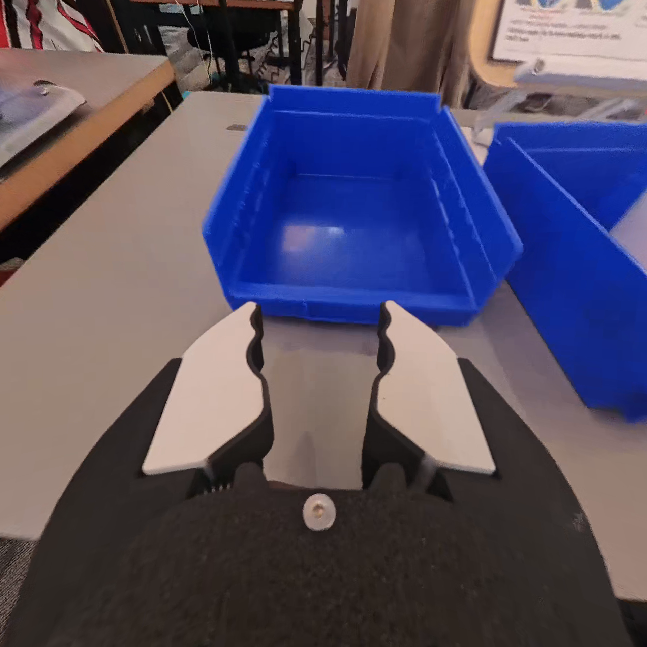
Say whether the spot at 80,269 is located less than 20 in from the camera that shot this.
yes

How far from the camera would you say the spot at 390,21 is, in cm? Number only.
114.4

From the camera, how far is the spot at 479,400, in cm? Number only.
7.5

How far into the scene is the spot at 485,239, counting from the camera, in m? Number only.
0.214

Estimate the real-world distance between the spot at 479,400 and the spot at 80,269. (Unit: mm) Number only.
383

